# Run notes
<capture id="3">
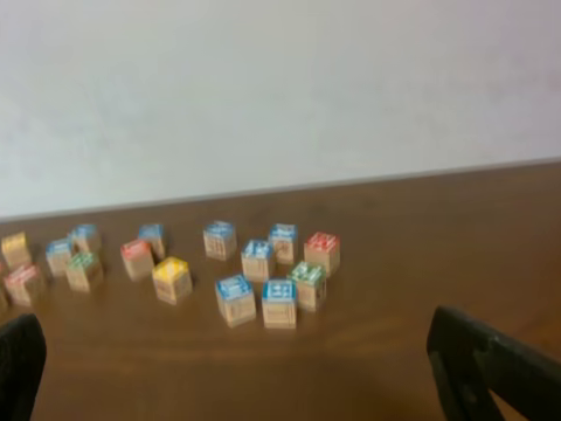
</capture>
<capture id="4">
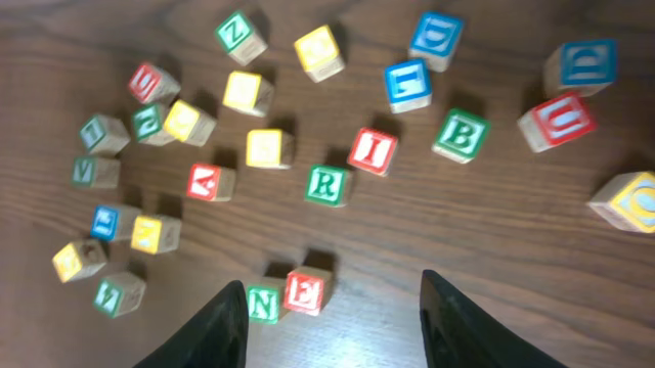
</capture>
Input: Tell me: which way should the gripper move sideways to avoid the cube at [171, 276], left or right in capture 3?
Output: right
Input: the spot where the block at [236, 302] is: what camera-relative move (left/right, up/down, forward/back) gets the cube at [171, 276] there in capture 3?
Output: right: 6.8cm / down: 1.7cm / back: 4.2cm
